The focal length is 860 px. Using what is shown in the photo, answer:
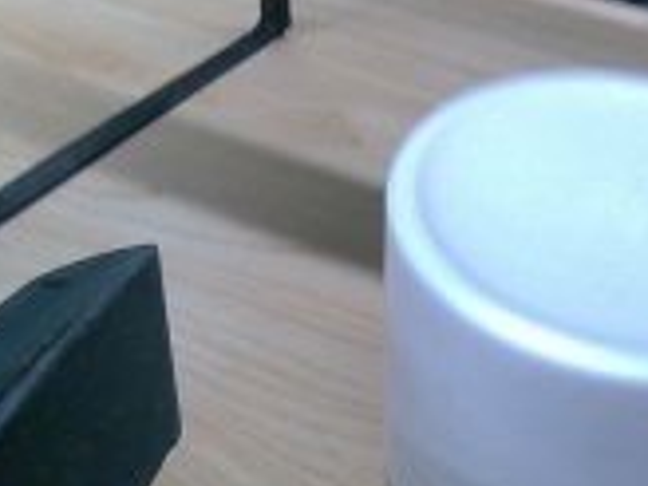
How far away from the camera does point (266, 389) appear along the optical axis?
0.238 meters

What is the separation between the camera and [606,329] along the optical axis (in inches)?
3.16

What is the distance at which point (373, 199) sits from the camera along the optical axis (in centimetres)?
30.0

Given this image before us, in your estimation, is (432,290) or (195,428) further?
(195,428)

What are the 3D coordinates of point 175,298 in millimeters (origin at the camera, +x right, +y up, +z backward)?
(-42, -16, -268)

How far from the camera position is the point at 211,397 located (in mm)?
238

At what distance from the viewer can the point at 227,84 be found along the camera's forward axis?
364mm

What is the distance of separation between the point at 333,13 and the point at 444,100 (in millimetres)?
93

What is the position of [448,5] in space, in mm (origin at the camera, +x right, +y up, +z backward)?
(61, 117, -416)

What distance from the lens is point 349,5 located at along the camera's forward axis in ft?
1.380

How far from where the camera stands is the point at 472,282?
0.282 ft

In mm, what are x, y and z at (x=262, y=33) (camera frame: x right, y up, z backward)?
(-26, 94, -393)

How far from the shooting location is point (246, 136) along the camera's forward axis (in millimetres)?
334

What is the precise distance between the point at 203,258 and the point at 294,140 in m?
0.071

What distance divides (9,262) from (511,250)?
0.742ft

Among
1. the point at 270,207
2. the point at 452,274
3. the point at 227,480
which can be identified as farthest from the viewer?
the point at 270,207

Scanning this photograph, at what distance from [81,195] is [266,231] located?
67 millimetres

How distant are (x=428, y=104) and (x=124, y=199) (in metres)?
0.123

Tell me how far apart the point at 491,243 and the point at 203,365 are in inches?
6.58

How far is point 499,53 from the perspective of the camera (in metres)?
0.379

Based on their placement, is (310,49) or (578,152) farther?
(310,49)

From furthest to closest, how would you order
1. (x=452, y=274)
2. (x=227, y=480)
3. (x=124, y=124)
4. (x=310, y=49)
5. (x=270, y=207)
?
1. (x=310, y=49)
2. (x=124, y=124)
3. (x=270, y=207)
4. (x=227, y=480)
5. (x=452, y=274)

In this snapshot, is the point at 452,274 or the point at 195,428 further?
the point at 195,428
